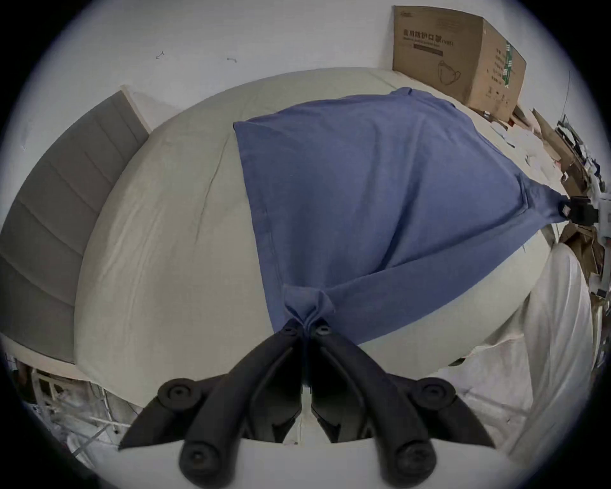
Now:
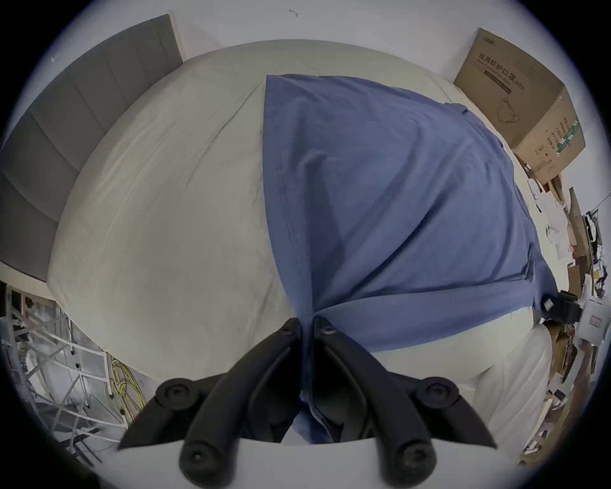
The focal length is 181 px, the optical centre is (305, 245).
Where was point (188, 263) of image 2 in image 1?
[223, 302]
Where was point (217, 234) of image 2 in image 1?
[242, 270]
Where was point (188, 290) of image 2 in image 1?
[230, 326]
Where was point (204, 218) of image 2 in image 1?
[226, 260]
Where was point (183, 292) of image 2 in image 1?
[225, 330]
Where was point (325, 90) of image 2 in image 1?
[288, 122]
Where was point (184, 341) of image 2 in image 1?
hidden
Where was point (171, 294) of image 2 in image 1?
[214, 336]
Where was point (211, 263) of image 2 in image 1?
[244, 296]
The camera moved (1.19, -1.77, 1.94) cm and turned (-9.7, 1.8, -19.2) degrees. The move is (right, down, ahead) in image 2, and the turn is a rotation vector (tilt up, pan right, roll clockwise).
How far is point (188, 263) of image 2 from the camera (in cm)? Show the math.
In image 1: (223, 302)
Lens distortion: too large to triangulate
Depth by eye: about 14.6 cm
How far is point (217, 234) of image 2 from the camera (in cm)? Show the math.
In image 1: (242, 270)
Lens distortion: too large to triangulate
Depth by eye: about 15.5 cm
